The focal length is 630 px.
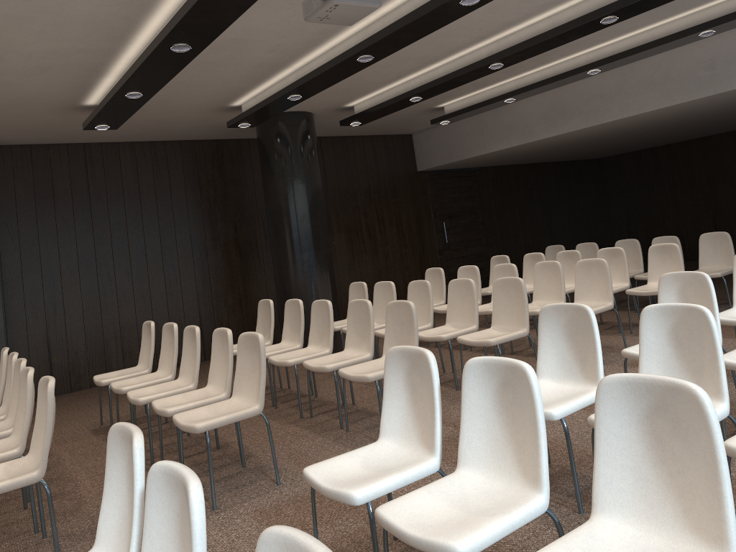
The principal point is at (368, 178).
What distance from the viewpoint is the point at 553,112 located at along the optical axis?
8.93m

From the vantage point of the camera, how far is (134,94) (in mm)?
5483

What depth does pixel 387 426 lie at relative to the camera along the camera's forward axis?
291 cm

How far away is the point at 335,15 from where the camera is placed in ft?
13.2

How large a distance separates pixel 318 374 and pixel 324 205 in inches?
91.0

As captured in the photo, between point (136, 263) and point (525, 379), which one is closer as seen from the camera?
point (525, 379)

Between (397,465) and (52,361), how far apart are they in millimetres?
6603

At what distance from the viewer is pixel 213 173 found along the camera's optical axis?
930 centimetres

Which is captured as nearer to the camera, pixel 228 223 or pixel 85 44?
pixel 85 44

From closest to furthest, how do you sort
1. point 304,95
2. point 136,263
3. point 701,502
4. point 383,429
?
point 701,502 < point 383,429 < point 304,95 < point 136,263

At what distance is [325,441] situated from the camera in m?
4.53

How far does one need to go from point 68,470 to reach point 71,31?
3233mm

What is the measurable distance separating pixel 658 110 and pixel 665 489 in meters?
6.79

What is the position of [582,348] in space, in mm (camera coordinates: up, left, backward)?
(-925, -1166, -3423)

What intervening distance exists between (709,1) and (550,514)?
538 centimetres

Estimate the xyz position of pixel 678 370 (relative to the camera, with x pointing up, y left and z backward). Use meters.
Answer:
(-0.91, -1.48, -3.00)

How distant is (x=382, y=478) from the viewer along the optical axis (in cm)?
247

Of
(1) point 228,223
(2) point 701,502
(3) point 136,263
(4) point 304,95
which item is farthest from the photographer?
(1) point 228,223

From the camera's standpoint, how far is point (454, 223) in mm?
11842

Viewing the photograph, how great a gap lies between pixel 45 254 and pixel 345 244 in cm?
444

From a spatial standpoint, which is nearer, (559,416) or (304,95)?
(559,416)

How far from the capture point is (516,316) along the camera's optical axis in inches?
212

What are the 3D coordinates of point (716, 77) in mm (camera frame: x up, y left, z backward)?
(1133, -3916, -7083)
